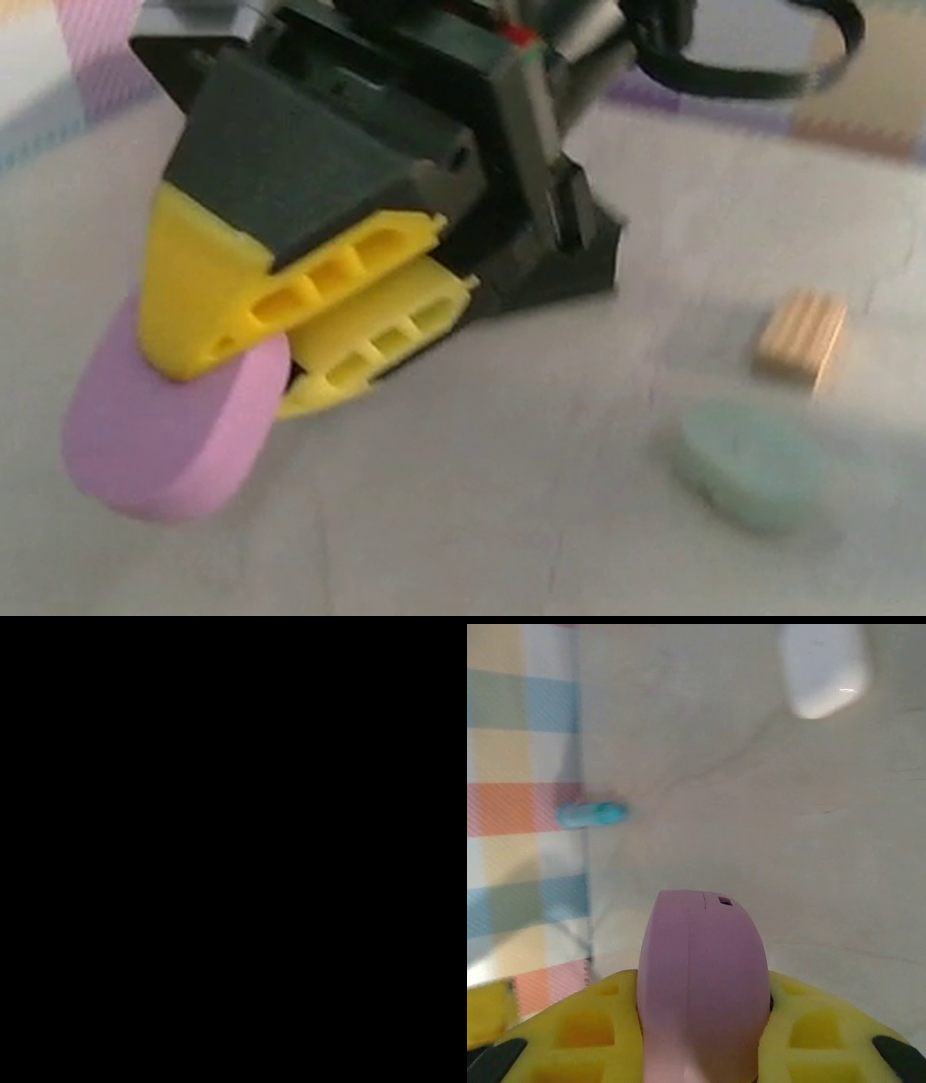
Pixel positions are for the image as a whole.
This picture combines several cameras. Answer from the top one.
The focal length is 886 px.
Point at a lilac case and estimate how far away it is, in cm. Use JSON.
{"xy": [169, 430], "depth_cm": 18.4}
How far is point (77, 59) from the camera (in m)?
0.677
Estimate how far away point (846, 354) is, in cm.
42.3
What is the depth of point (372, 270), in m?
0.183
